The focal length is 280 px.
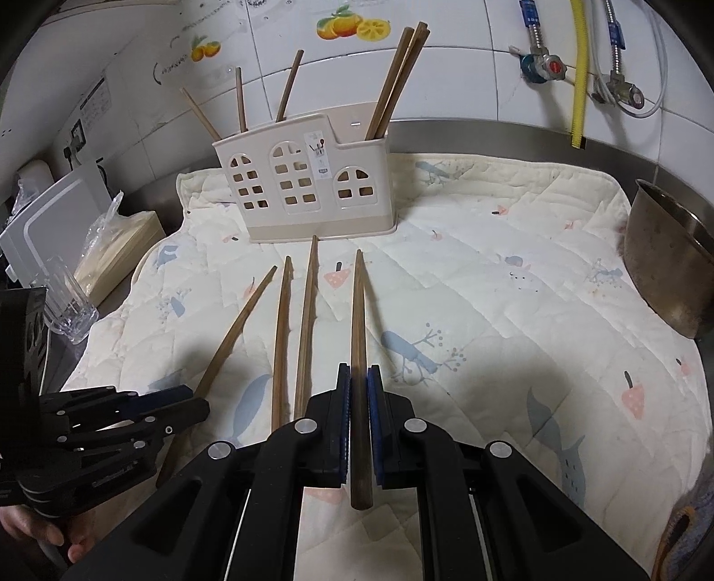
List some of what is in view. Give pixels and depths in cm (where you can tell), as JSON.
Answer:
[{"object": "glass", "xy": [69, 303]}, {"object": "bowl", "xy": [662, 266]}, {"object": "mat", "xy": [491, 290], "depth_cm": 21.5}, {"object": "holder", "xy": [299, 186], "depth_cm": 27.8}]

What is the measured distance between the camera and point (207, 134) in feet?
1.27

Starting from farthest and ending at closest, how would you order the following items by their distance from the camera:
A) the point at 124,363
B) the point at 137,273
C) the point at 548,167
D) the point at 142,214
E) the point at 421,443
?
the point at 142,214
the point at 137,273
the point at 548,167
the point at 124,363
the point at 421,443

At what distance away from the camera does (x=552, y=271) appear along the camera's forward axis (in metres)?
0.22

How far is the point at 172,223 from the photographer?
0.50 metres

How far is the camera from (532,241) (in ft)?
0.85

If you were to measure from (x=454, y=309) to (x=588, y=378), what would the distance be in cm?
11.8

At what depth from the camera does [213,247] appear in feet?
1.17

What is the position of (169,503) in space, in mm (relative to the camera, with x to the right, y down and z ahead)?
(-45, 49, 39)

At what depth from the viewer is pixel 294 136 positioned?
0.782 feet

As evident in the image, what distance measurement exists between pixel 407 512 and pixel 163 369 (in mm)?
227

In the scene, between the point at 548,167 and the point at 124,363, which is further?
the point at 548,167

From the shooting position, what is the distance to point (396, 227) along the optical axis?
0.31m

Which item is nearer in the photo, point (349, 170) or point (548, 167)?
point (349, 170)

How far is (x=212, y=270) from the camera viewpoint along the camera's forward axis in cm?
31.3

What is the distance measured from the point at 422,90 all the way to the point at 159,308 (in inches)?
17.16

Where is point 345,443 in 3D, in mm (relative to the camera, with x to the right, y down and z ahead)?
(-3, 44, 72)

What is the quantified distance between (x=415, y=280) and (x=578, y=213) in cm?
27.4
